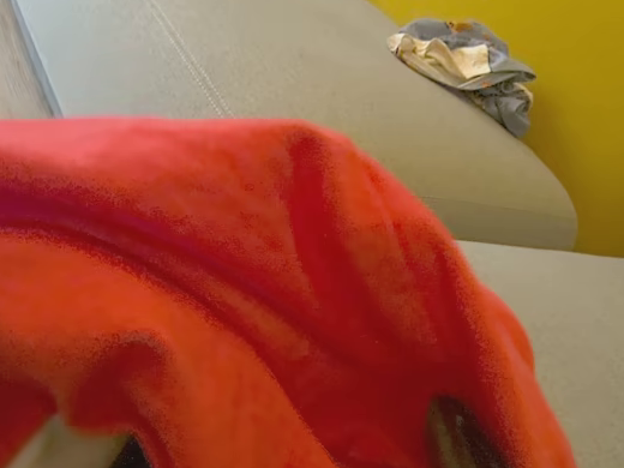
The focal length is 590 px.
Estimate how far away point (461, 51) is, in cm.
73.4
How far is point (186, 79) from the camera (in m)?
0.555
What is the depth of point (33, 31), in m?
0.929
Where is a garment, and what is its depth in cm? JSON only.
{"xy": [454, 52], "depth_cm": 73.4}
